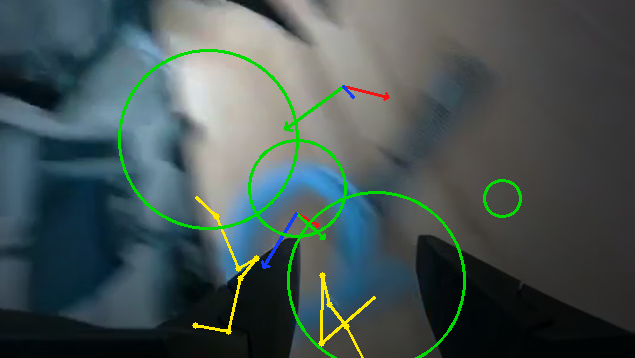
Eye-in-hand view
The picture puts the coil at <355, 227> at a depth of 26.4 centimeters.
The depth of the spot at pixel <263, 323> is 6.5 centimeters.
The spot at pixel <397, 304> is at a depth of 26.0 centimeters.
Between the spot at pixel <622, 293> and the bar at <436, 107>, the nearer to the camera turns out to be the spot at pixel <622, 293>.
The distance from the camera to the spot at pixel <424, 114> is 26.6 centimeters.
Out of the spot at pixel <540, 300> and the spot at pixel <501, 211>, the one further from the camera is the spot at pixel <501, 211>.
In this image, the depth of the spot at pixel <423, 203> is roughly 26.7 centimeters.
